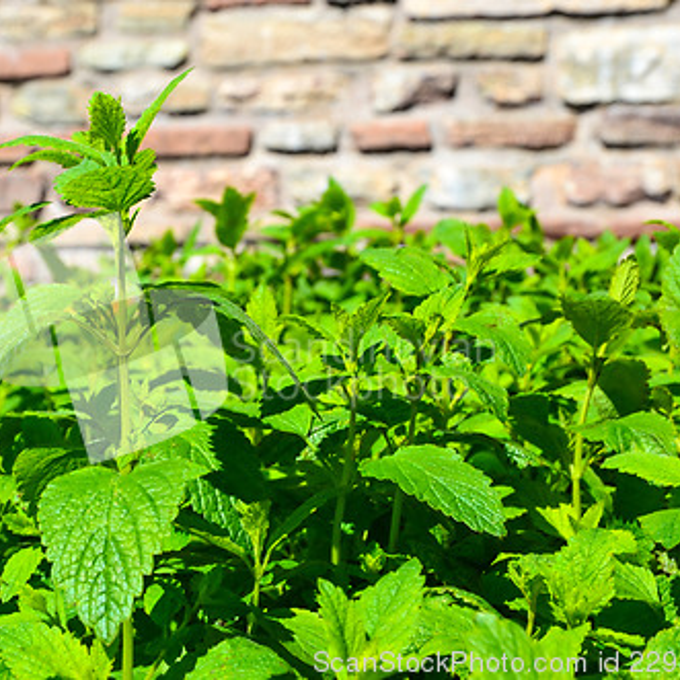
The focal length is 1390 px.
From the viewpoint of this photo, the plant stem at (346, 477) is 0.755 meters away.
